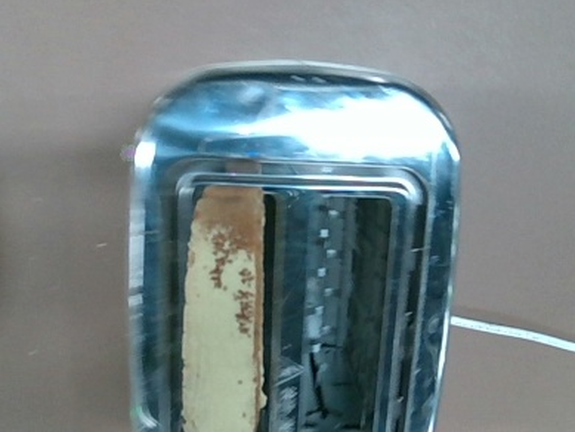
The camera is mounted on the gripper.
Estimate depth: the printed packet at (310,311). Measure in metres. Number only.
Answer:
no printed packet in view
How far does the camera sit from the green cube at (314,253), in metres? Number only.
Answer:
not in the image
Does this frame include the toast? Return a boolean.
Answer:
true
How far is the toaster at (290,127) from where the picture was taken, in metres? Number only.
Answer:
0.254
